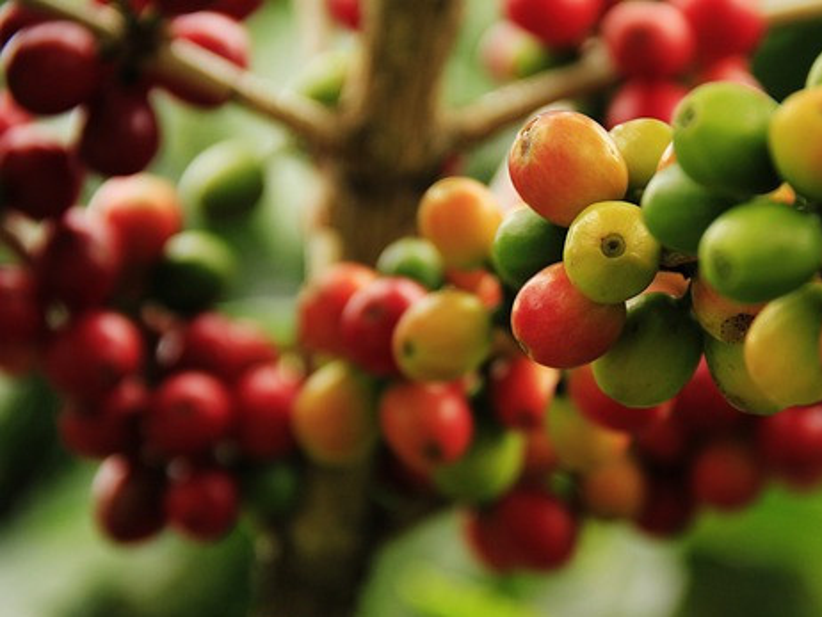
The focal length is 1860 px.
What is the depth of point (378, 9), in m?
0.28
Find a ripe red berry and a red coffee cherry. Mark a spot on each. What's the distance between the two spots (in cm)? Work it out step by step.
Ripe red berry: at (217, 347), depth ~ 28.4 cm
Red coffee cherry: at (95, 354), depth ~ 26.6 cm
Difference across the image ~ 1.4 cm
Depth difference = 28.4 - 26.6 = 1.8 cm
Distance = sqrt(difference across the image**2 + depth difference**2) = sqrt(1.4**2 + 1.8**2) = 2.3 cm
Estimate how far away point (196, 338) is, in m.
0.28
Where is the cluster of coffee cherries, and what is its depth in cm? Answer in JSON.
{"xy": [522, 404], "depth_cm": 25.1}
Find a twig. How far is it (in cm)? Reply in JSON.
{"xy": [529, 96], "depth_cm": 29.6}
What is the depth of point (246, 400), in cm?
27.9
